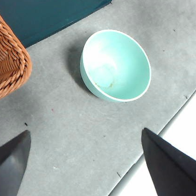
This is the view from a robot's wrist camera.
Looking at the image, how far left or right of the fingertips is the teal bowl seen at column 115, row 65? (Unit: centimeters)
Right 5.3 centimeters.

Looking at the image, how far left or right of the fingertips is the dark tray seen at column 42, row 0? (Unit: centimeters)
Left 8.0 centimeters.

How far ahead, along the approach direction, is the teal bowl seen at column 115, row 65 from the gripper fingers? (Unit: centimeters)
About 27.8 centimeters.

